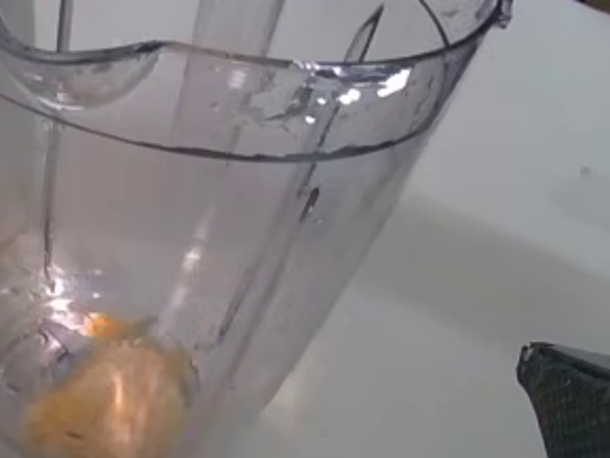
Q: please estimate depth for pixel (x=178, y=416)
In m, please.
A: 0.216 m
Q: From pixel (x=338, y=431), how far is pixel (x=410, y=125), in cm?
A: 18.7 cm
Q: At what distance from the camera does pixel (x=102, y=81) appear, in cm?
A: 11.7 cm
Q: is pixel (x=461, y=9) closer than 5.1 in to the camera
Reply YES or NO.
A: NO
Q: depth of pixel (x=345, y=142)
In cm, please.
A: 14.0 cm
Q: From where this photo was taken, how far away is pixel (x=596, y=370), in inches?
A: 3.6 in
